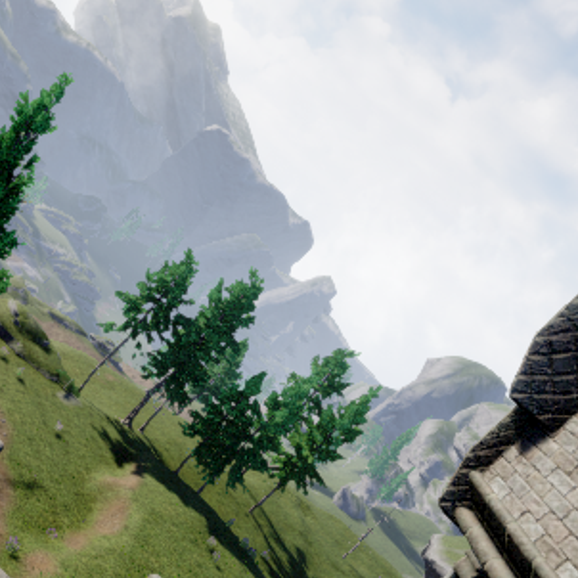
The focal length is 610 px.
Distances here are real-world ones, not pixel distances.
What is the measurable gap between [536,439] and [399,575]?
191ft

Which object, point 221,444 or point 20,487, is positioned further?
point 221,444

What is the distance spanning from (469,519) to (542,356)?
5.85 ft

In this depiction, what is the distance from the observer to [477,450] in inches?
265

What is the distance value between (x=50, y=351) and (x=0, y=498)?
15066 mm

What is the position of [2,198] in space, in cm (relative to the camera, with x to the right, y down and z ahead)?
(-469, -147, 948)

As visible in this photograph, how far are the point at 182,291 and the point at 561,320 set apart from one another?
109 ft

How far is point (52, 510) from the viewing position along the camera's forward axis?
27.6 metres

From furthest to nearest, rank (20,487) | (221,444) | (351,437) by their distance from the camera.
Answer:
(351,437) > (221,444) > (20,487)

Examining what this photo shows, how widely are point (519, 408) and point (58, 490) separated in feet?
90.5

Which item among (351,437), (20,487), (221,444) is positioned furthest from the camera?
(351,437)

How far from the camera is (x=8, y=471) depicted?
27105 millimetres

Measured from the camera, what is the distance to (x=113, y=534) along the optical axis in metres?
27.8

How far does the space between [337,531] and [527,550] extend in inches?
2185

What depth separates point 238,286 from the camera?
39.4 metres

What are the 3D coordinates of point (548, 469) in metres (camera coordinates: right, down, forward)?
(2.30, 1.66, 5.89)

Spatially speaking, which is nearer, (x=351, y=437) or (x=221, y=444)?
(x=221, y=444)

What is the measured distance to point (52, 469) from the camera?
97.8ft

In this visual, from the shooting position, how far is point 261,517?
45824 mm

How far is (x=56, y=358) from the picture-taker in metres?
39.2

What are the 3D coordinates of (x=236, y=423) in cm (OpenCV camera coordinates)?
(-353, 859, 3822)

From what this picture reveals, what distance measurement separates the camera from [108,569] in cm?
2498
